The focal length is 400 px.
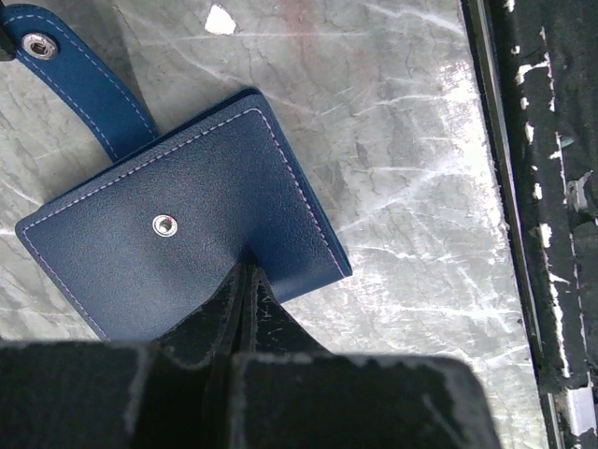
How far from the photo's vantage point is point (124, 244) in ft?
0.47

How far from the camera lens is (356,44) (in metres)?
0.13

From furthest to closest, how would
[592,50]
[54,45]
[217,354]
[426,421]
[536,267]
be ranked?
[536,267], [592,50], [54,45], [217,354], [426,421]

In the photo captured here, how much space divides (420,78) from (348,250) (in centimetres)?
6.7

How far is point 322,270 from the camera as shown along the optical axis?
0.489ft

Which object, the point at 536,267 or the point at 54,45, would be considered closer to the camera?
the point at 54,45

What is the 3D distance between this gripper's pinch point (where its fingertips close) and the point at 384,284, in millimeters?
57

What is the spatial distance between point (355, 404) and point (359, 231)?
0.13 m

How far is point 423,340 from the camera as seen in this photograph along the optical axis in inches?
7.04

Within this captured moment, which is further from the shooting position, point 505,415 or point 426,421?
point 505,415

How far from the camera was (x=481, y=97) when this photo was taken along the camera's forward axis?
140mm

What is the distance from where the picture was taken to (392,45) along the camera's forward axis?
13.3cm

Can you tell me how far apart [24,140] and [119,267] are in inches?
2.42

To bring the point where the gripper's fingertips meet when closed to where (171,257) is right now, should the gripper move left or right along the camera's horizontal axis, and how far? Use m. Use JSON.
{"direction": "left", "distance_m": 0.029}

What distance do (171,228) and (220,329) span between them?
6.7 centimetres

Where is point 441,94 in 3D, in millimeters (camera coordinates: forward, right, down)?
(139, 47, -43)

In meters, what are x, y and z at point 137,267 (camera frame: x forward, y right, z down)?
(0.147, -0.061, 0.016)

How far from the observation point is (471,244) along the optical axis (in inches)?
6.33

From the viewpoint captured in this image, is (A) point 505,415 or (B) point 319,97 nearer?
(B) point 319,97

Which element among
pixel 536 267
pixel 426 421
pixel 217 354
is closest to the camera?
pixel 426 421

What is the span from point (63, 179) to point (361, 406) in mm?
159

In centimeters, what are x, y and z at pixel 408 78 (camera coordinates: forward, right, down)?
(13.7, 3.6, -4.9)

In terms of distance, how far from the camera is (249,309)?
9.9 cm

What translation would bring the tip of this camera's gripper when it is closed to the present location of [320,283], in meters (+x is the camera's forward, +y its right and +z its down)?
(0.004, 0.026, 0.004)

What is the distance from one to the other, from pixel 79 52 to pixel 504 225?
0.16 metres

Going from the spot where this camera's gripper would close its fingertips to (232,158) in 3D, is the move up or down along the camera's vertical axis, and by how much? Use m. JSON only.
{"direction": "up", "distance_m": 0.040}

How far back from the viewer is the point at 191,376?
4.0 centimetres
